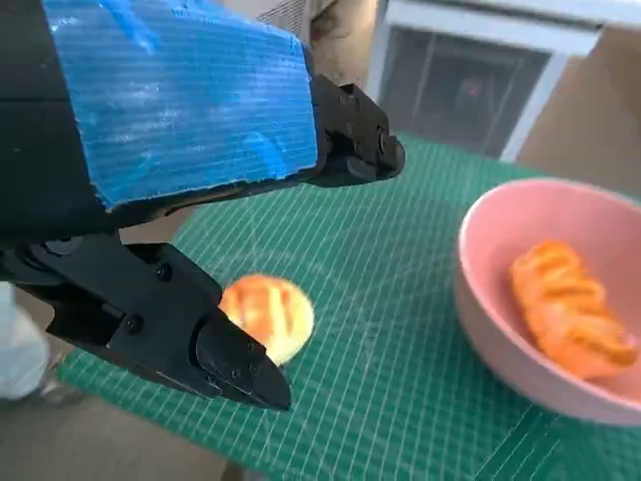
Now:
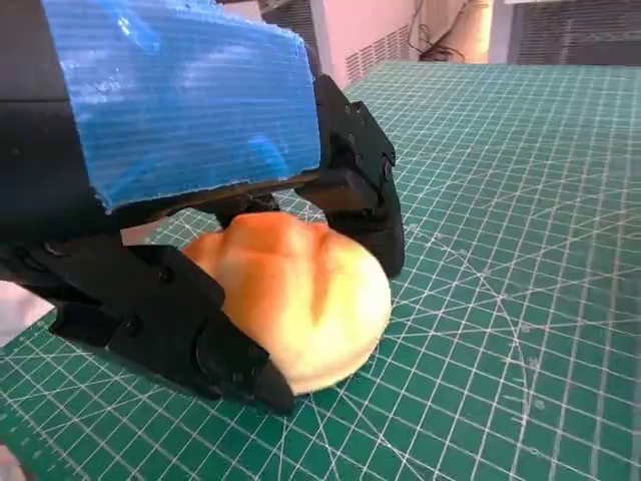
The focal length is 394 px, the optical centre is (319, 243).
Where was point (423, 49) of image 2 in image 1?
[313, 15]
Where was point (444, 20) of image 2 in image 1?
out of view
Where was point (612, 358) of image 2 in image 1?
[403, 339]
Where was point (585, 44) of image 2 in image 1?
[443, 56]
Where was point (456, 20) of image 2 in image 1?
out of view
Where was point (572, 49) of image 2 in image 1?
[434, 58]
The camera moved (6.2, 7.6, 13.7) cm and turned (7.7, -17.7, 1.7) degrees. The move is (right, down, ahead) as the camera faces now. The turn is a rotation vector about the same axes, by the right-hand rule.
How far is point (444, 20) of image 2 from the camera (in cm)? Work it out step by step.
In image 1: out of view, so can't triangulate
Depth by eye ≈ 268.0 cm
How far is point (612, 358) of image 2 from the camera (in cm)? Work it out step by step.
In image 1: (403, 339)
Lens distortion: small
With the camera's turn undone = (403, 339) rotated by (-7.7, 17.7, -1.7) degrees = (556, 410)
Shift in x = 556 − 612 = -56 px
Pixels from centre = 556 − 319 = 237 px
Depth = (focal length × move right − pixels from centre × move ahead) / shift = (394 × 6.2 − 237 × 13.7) / (-56) = (2442.8 − 3246.9) / (-56) = -804.1 / (-56) = 14.4 cm
